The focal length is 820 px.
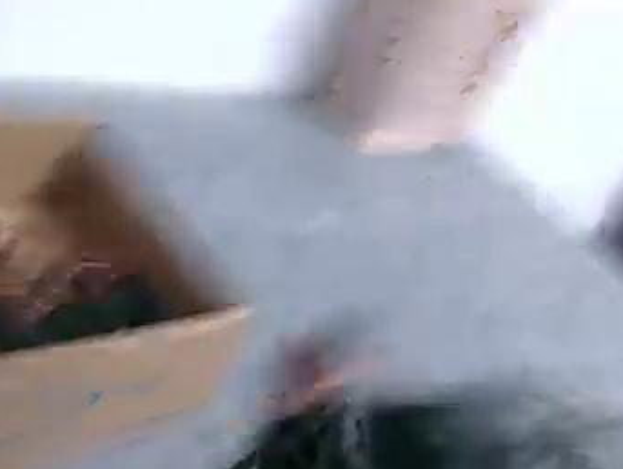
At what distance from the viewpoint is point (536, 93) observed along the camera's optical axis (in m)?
0.880

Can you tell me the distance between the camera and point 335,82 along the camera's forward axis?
2.215ft

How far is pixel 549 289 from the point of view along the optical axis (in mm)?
583

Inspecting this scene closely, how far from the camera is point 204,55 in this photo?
63.4cm

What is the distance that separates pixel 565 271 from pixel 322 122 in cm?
22.9

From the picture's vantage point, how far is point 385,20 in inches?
25.14

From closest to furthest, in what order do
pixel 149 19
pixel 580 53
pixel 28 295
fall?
pixel 28 295 < pixel 149 19 < pixel 580 53

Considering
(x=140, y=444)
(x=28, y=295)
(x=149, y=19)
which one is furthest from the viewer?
(x=149, y=19)

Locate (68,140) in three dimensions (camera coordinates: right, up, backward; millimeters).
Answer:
(-117, 44, -419)

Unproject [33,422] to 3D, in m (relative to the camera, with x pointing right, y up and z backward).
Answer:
(-0.100, -0.069, -0.307)

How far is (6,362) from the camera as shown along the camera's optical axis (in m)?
0.280

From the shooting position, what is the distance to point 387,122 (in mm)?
692

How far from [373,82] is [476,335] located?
0.820ft

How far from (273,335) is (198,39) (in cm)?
28.1

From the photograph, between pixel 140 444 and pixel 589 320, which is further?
pixel 589 320

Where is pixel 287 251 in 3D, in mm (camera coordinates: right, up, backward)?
(-14, -10, -497)

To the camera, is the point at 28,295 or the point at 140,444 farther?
the point at 28,295

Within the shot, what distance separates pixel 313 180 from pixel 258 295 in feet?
0.514

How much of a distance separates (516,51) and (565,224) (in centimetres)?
19.7

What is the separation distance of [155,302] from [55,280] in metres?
0.047

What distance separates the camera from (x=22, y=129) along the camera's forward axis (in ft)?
1.363

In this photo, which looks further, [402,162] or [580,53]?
[580,53]

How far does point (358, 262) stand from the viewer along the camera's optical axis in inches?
20.33
